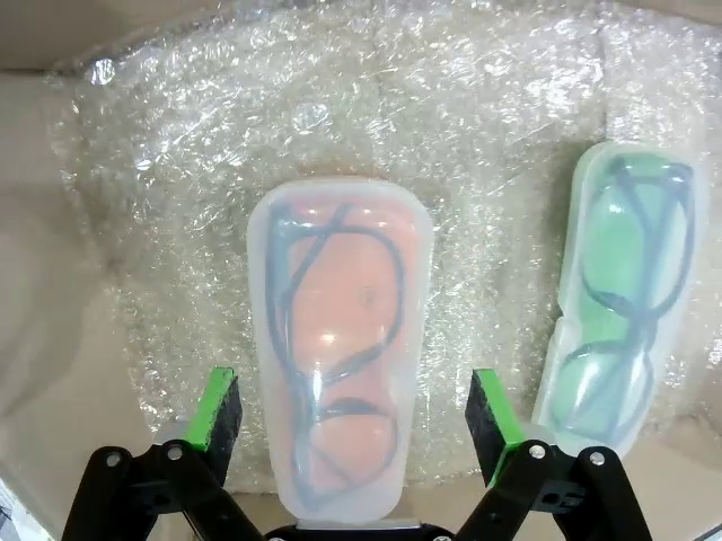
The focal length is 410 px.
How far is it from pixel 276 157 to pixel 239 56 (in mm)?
40

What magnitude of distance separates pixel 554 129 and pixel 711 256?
120 mm

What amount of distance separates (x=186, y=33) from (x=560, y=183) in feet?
0.496

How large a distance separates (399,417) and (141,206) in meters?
0.146

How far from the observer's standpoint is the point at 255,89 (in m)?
0.131

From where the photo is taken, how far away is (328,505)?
7.64 inches

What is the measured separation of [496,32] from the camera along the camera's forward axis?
4.77 inches

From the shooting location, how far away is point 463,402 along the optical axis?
189 millimetres

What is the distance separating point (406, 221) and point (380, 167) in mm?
22

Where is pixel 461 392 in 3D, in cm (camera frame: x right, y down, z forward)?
(4.8, 5.5, 18.6)

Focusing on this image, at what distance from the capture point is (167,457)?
8.8 centimetres

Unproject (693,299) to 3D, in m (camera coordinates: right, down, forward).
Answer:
(0.178, 0.011, 0.168)

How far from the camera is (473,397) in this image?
0.131 metres

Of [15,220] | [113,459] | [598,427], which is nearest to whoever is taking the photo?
[113,459]

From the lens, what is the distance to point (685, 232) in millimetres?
132

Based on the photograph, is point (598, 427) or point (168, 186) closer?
point (168, 186)

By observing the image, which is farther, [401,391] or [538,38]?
[401,391]

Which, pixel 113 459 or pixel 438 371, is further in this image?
pixel 438 371

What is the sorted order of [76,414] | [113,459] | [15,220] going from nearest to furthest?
[113,459] → [15,220] → [76,414]

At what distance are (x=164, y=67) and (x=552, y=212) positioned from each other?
0.524ft

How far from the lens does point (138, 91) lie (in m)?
0.127

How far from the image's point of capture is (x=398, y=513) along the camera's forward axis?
199 millimetres

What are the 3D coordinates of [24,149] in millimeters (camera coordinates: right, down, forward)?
(-122, -46, 106)
